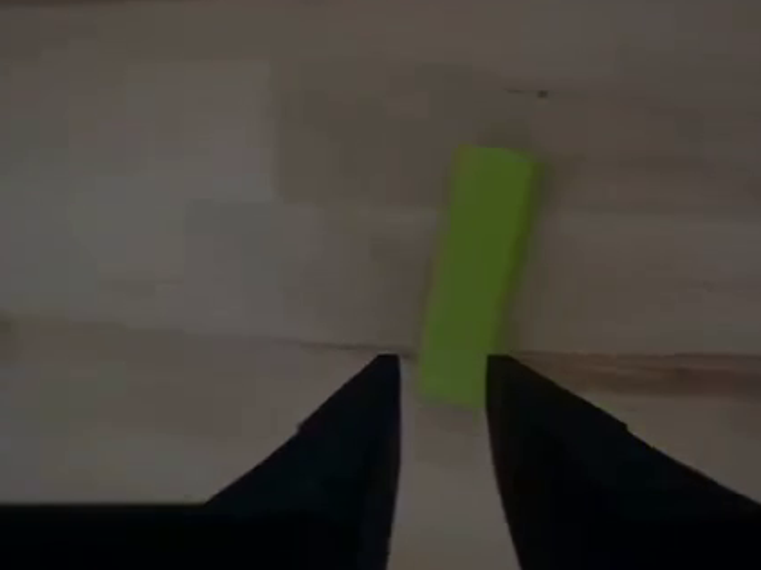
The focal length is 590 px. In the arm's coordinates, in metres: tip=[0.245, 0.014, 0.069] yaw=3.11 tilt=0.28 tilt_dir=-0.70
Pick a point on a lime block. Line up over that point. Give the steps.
Lime block: pixel (476, 271)
Spot straight below the gripper: (476, 293)
Offset right in the image ≈ 0.000 m
Offset up in the image ≈ 0.006 m
Image right, in the arm's axes = (cos(yaw), sin(yaw)) = (cos(3.11), sin(3.11)) = (-1.000, 0.032)
Image up, in the arm's axes = (-sin(yaw), cos(yaw)) = (-0.032, -1.000)
Move = offset right × image right + offset up × image up = 0.000 × (-1.000, 0.032) + 0.006 × (-0.032, -1.000) = (0.000, -0.006) m
Goal = tip + move = (0.245, 0.014) + (0.000, -0.006) = (0.245, 0.008) m
Distance to move = √(0.000² + (-0.006)²) = 0.006 m
Already lined up (within 0.02 m)? 0.006 < 0.02, so yes
